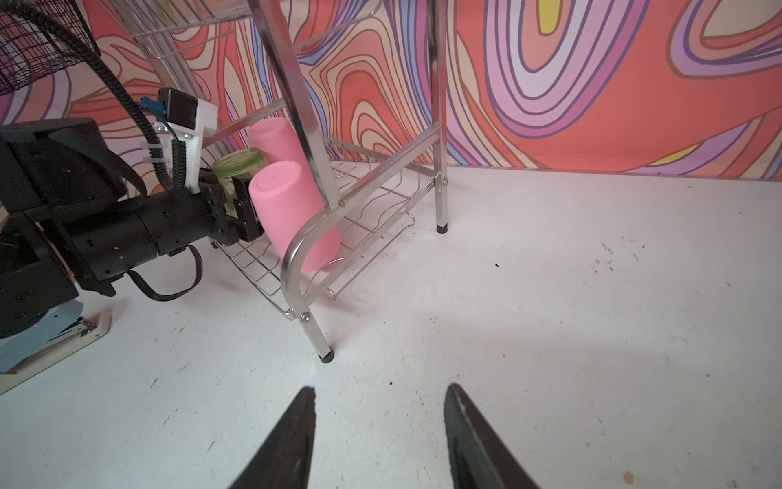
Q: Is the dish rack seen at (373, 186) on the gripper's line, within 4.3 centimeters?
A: Yes.
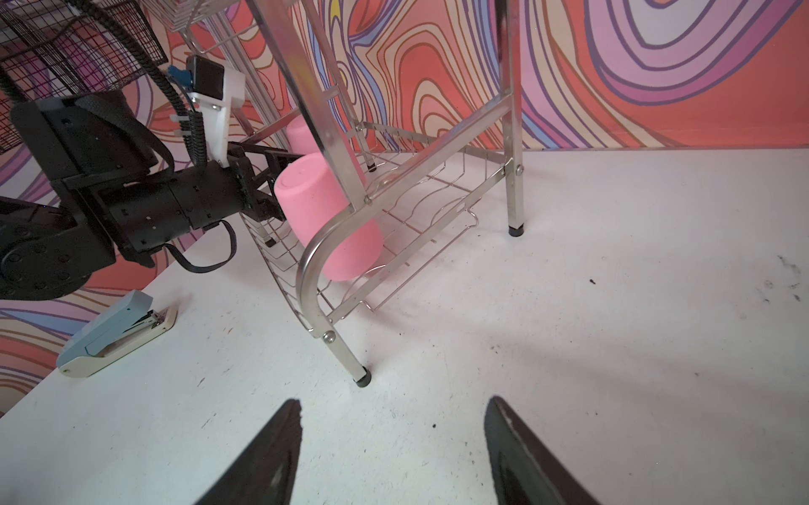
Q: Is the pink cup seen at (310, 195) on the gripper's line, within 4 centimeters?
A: No.
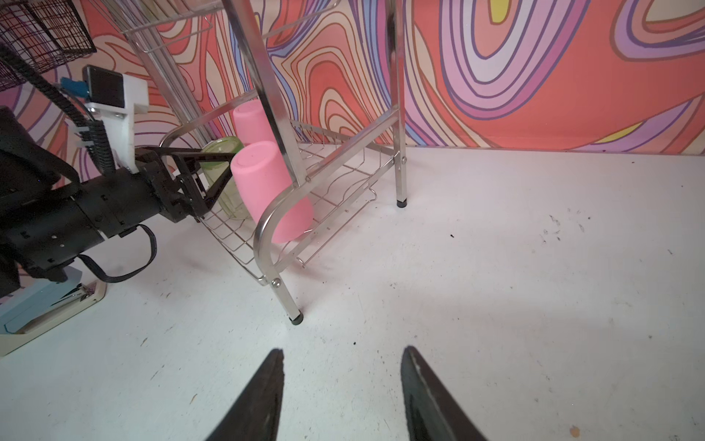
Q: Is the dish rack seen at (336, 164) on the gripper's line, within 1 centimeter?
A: No.
